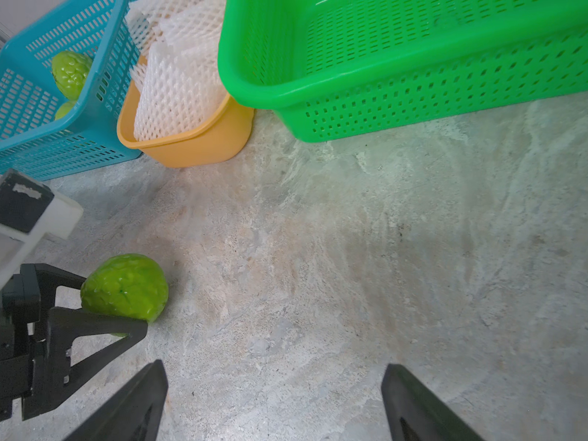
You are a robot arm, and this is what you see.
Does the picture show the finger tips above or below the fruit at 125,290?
below
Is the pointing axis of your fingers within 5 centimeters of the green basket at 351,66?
no
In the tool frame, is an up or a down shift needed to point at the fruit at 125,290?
down
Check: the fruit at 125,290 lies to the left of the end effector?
yes
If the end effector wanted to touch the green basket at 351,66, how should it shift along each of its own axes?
right: 4.7 centimeters; up: 10.6 centimeters; forward: 11.8 centimeters
